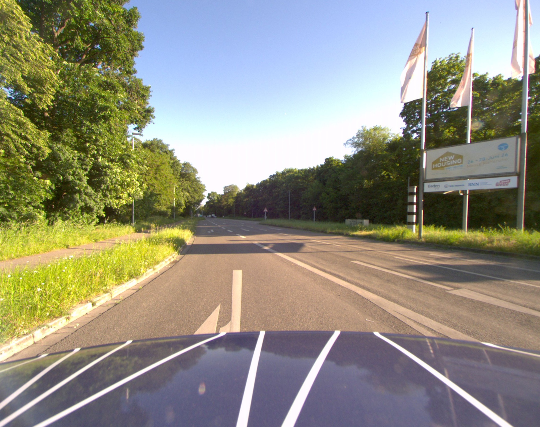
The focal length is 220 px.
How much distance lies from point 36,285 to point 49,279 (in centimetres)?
26

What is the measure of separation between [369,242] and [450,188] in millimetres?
4454

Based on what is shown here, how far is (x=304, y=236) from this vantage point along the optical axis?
16411 millimetres

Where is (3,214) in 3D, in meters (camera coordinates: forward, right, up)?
(8.91, -11.15, -0.06)

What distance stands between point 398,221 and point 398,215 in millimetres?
991

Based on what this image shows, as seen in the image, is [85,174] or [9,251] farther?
[85,174]

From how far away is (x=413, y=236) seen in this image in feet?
40.7

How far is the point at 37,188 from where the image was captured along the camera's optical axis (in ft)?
31.2

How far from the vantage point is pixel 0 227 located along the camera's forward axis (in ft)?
29.4

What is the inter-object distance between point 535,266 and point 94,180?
20.3 m

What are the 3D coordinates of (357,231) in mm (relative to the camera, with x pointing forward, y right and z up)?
(17510, 6815, -1442)

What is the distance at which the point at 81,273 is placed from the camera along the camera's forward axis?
507 centimetres

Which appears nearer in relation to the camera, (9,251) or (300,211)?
(9,251)

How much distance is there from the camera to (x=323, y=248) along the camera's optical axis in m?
10.7

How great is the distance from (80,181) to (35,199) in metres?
2.47

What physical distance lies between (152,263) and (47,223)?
10.1 meters

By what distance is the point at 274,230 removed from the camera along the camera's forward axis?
73.3 feet

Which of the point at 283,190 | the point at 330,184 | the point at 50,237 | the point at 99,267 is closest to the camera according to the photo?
the point at 99,267

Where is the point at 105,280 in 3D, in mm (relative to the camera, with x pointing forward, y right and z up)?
(4566, -3508, -1426)

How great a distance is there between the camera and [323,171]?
59940 millimetres

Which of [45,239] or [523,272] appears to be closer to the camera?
[523,272]

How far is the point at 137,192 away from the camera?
17976 millimetres

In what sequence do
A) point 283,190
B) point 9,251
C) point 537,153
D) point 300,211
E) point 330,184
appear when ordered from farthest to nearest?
point 283,190, point 300,211, point 330,184, point 537,153, point 9,251
